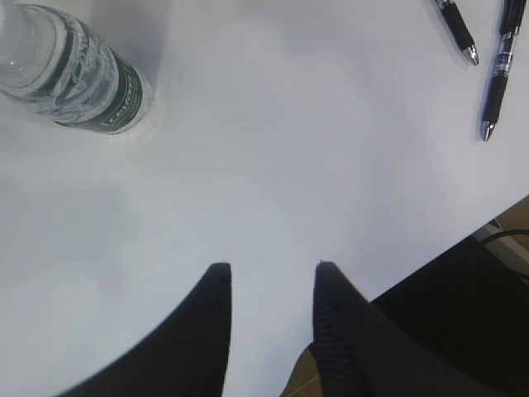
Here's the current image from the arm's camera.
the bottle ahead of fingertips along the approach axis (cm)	11.8
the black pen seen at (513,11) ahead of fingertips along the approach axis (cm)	26.9
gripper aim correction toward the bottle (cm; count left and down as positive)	10.9, -5.1
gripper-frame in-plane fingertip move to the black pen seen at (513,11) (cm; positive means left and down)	-20.2, -8.4
